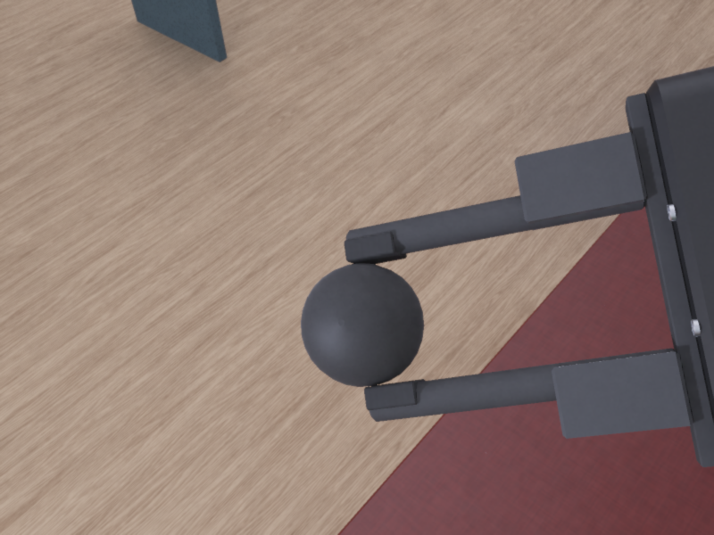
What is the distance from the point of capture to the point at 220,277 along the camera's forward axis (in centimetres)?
158.6

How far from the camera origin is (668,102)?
210 mm

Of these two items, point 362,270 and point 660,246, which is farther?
point 362,270

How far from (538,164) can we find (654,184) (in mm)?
35

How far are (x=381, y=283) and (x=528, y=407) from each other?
344 millimetres

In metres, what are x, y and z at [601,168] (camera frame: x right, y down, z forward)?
(0.075, -0.030, 0.221)

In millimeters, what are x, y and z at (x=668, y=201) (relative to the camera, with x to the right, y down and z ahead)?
(94, -20, 217)

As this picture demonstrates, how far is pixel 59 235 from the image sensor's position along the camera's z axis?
1.696 meters

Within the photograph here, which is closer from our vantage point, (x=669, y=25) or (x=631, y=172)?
(x=631, y=172)

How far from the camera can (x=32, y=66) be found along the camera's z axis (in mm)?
2210

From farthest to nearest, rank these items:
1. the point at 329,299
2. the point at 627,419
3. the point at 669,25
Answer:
1. the point at 669,25
2. the point at 329,299
3. the point at 627,419

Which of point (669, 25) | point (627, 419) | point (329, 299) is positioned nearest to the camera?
point (627, 419)

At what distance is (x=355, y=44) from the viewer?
2.225 m

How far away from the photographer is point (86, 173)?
184.9cm

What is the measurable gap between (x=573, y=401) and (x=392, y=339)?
0.058 m

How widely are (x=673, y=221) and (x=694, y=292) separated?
0.078 ft

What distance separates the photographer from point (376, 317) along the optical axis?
0.229m

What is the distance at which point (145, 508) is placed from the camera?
4.038 ft

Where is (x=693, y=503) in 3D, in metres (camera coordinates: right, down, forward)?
(0.228, 0.160, 0.486)

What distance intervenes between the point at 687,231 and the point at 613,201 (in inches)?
0.92

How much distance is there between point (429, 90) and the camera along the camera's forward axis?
6.693 ft

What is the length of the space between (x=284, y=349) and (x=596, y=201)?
1.261 meters
